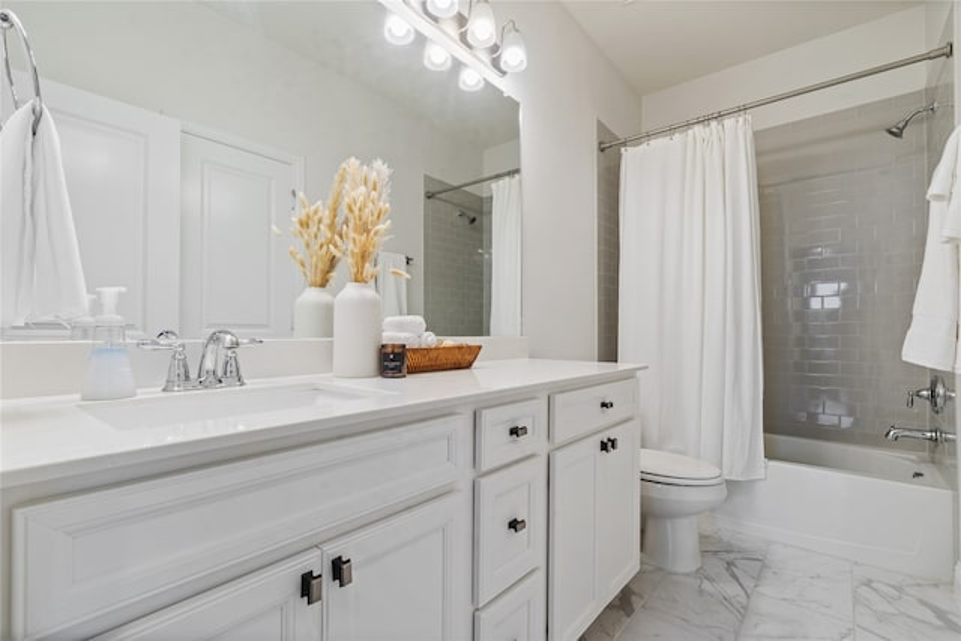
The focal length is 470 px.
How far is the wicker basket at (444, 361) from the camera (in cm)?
143.7
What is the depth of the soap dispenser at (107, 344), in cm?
85.3
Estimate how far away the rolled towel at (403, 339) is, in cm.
135.2
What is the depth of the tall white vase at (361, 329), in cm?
121.9
